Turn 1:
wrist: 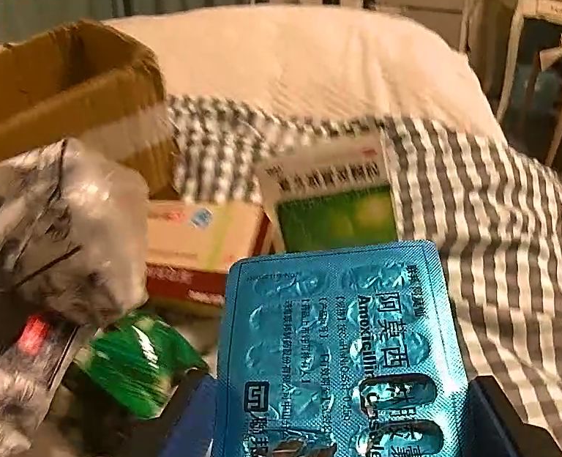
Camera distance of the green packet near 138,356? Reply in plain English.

23.3 centimetres or so.

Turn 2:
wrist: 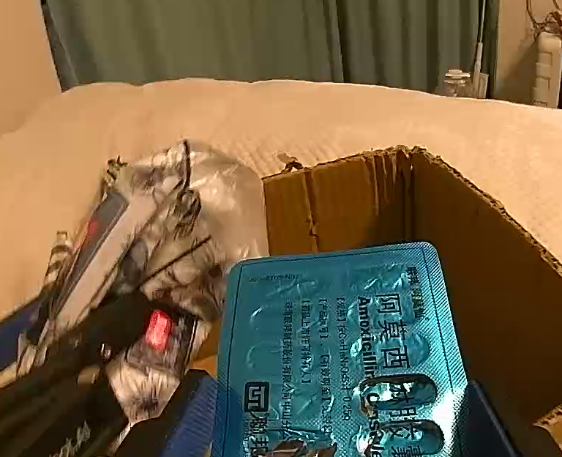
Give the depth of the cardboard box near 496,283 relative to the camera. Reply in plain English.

I'd estimate 25.1 centimetres.

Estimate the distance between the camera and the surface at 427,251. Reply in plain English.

Maybe 13.8 centimetres.

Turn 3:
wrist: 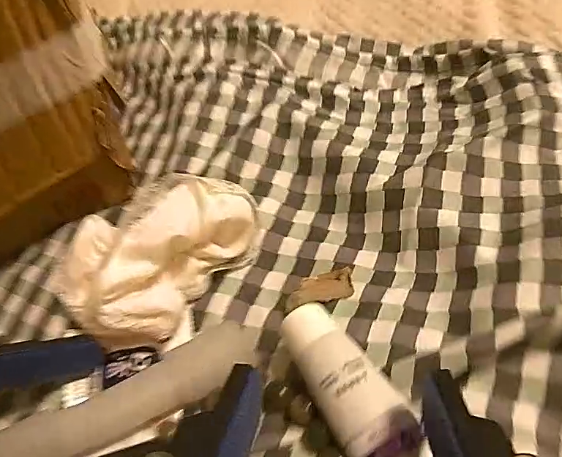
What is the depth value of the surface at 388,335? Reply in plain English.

The depth is 16.6 centimetres.

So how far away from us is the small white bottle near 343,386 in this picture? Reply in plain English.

About 13.8 centimetres.

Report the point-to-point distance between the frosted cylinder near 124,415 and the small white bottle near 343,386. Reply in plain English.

About 8.8 centimetres, straight-line.

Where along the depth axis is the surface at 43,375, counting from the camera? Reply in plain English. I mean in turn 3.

The depth is 16.3 centimetres.

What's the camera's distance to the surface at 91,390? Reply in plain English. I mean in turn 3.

Maybe 17.5 centimetres.

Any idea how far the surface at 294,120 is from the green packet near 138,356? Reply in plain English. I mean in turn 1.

Around 34.1 centimetres.

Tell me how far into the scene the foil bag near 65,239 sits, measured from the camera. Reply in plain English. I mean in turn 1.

I'd estimate 14.9 centimetres.

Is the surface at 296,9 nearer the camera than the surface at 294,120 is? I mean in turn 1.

no

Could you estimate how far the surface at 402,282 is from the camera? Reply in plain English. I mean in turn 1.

13.2 centimetres.

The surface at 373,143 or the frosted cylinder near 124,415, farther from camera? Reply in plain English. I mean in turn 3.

The surface at 373,143 lies farther out.

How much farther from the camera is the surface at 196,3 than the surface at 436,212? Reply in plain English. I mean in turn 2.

111.3 centimetres behind.

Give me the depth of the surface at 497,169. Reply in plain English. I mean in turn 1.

Its depth is about 39.1 centimetres.

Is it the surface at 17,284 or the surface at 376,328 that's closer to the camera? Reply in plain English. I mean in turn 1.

That would be the surface at 376,328.

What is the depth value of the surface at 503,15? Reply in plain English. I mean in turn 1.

173.4 centimetres or so.

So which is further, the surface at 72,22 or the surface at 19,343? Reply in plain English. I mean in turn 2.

That's the surface at 72,22.

